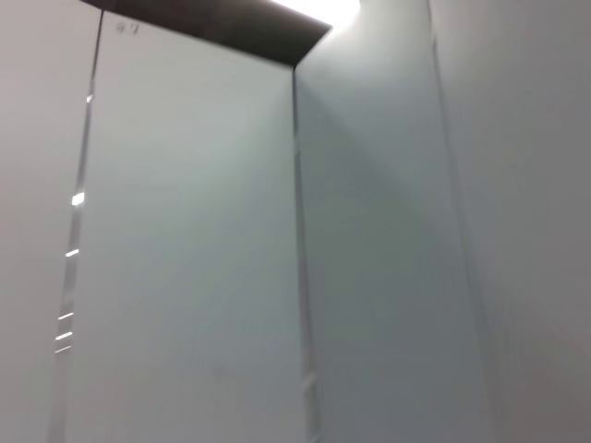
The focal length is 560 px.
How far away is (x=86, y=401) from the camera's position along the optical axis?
0.765 meters

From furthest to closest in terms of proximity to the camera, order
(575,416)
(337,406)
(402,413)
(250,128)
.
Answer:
(250,128) > (337,406) > (402,413) > (575,416)

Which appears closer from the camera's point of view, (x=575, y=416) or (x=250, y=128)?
(x=575, y=416)

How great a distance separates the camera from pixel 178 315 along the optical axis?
2.881 ft

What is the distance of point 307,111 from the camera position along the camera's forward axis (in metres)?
1.092

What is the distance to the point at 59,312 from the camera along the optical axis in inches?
30.88

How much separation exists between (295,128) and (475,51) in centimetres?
44.5

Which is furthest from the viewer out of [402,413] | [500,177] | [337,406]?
[337,406]

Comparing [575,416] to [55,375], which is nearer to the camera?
[575,416]

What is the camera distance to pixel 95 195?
0.861 m

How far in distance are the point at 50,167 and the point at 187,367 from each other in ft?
1.196

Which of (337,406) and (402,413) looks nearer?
(402,413)

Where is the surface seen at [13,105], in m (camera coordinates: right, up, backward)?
(-0.429, 0.174, -0.839)

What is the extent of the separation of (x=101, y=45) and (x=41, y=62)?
103 millimetres

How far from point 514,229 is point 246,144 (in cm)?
54.0

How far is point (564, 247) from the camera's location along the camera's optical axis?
60.0 cm

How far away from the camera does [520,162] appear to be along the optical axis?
26.01 inches

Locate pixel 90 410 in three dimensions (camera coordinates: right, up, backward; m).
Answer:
(-0.285, -0.254, -0.765)

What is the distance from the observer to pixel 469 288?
0.713 meters

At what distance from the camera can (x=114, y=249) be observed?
85.1 centimetres

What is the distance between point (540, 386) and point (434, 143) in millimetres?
346

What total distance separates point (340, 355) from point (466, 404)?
268 mm

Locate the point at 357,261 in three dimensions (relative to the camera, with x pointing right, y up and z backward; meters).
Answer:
(0.092, -0.064, -0.915)
